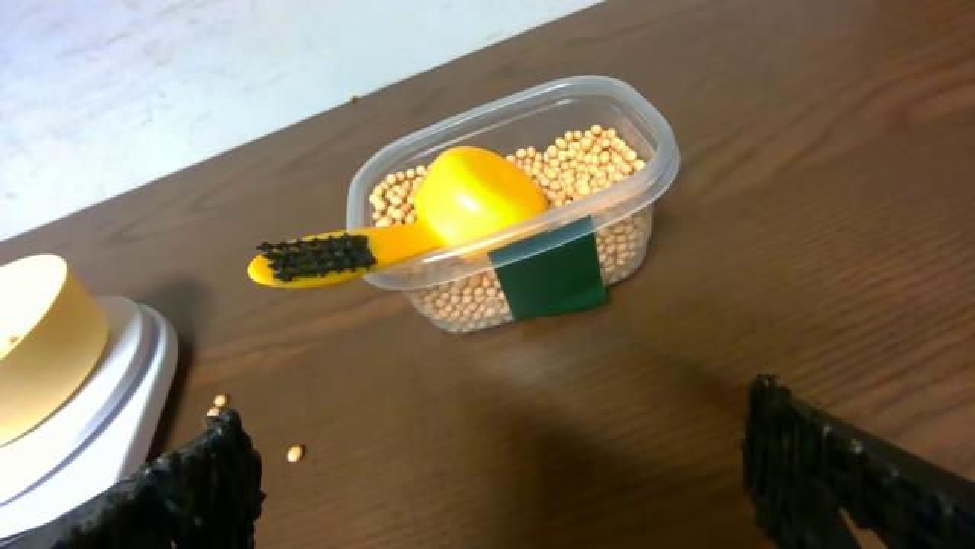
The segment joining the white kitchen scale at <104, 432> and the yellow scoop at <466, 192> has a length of 0.24 meters.
